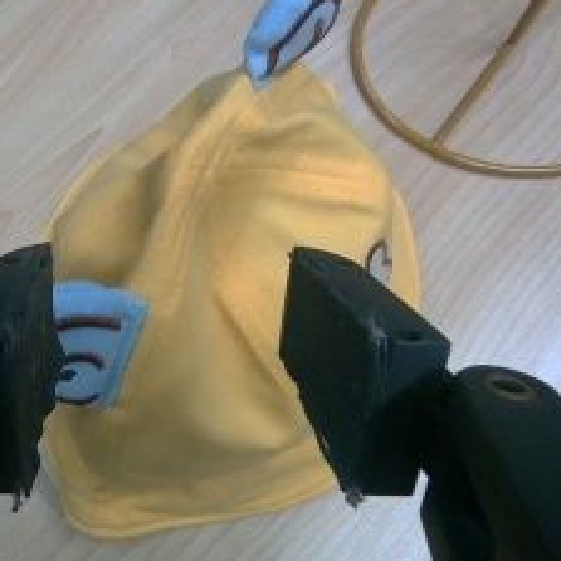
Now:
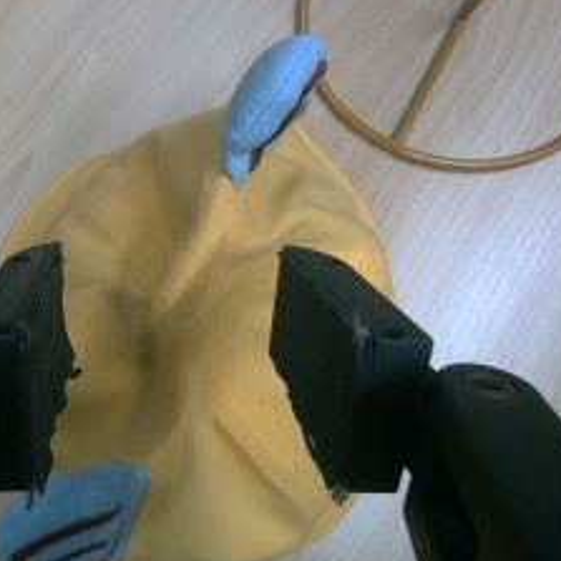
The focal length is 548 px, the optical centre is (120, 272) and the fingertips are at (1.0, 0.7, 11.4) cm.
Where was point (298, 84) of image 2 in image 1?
out of view
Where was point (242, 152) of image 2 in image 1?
[261, 50]
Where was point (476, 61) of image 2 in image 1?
[522, 82]
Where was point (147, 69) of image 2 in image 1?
[211, 68]
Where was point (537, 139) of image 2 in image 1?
out of view
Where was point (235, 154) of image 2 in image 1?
[254, 52]
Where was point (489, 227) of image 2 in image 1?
[523, 228]
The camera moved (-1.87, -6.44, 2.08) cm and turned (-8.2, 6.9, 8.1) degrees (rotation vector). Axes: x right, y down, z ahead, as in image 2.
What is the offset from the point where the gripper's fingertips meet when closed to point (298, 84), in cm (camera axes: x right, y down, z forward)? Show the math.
In image 1: out of view, so can't triangulate
Estimated depth ≈ 12.6 cm
Right of the camera = (x - centre x) × depth / focal length = (298 - 120) × 12.6 / 548 = 4.1 cm
Down from the camera = (y - centre y) × depth / focal length = (84 - 272) × 12.6 / 548 = -4.3 cm
Offset = (right, down, depth) - fingertips = (4.1, -4.3, 12.6) - (1.0, 0.7, 11.4) = (3.1, -5.0, 1.2) cm
Is that point where the fingertips would close? no
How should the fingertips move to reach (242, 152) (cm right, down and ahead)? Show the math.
In image 1: (261, 50)
Lens distortion: small
Corrected for the turn = (261, 50) rotated by (8.2, -6.9, -8.1) degrees = (161, -56)
Shift in y = -56 - 152 = -208 px
Pixels from centre = -56 - 272 = -328 px
Depth = (focal length × move down - pixels from centre × move ahead) / shift = (548 × (-6.44) - (-328) × 2.08) / (-208) = (-3529.12 - (-682.24)) / (-208) = -2846.88 / (-208) = 13.7 cm
Right of the camera = (x - centre x) × depth / focal length = (242 - 120) × 13.7 / 548 = 3.0 cm
Down from the camera = (y - centre y) × depth / focal length = (152 - 272) × 13.7 / 548 = -3.0 cm
Offset = (right, down, depth) - fingertips = (3.0, -3.0, 13.7) - (1.0, 0.7, 11.4) = (2.0, -3.7, 2.3) cm
Is that point where the fingertips would close? no
